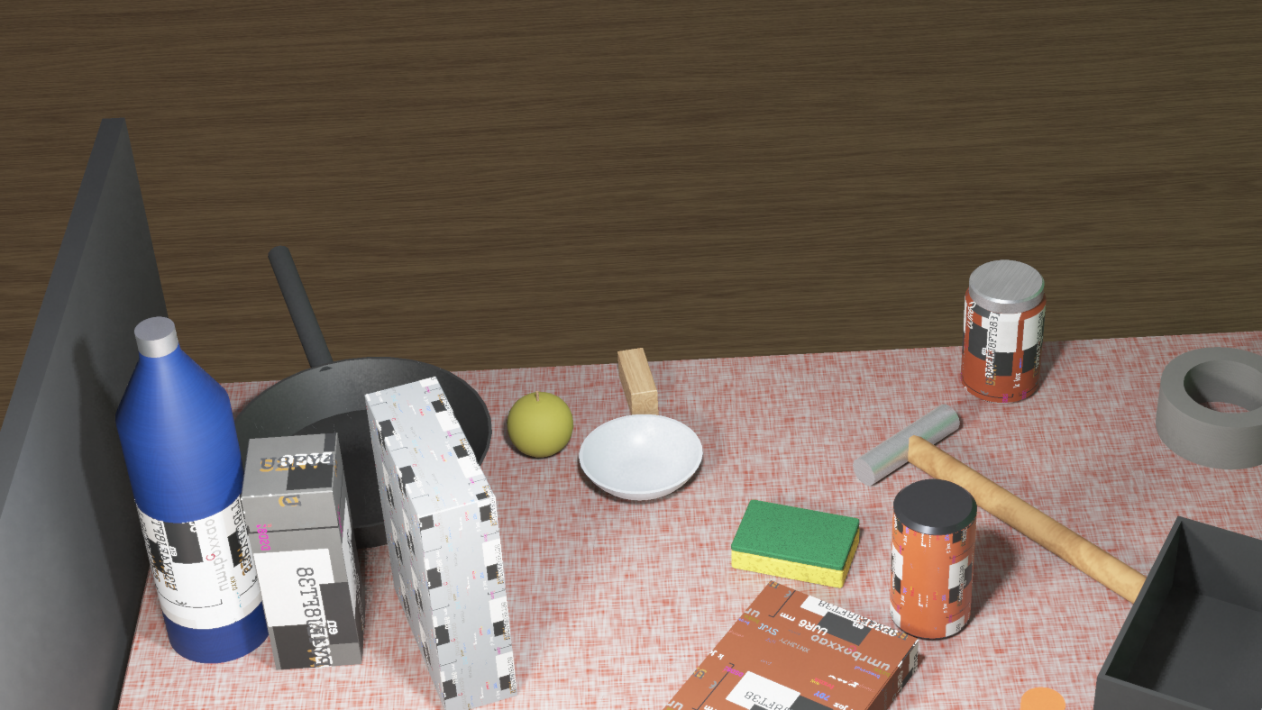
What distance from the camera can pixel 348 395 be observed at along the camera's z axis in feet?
6.693

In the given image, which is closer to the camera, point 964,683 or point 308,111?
point 964,683

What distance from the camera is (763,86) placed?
3.992m

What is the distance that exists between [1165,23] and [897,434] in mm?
2393

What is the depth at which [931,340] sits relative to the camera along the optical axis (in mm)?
3363

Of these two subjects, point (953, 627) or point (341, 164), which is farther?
point (341, 164)

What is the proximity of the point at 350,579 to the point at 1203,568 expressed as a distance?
693 millimetres

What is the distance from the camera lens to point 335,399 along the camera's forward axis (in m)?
2.038

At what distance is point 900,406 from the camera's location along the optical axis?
201.6 centimetres

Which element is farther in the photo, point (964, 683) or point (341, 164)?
point (341, 164)

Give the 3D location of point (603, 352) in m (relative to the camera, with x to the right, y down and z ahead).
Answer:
(-0.043, -0.003, 3.377)

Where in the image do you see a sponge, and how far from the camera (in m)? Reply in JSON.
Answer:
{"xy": [795, 543], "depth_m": 1.836}

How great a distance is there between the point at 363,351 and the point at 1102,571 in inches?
71.08

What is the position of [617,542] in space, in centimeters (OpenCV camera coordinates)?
(-1.2, 16.2, 188.7)

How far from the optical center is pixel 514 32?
4.192 metres

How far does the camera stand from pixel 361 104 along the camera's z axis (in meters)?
4.007

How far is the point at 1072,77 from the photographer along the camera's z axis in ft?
13.012

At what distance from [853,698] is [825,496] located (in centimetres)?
27.6
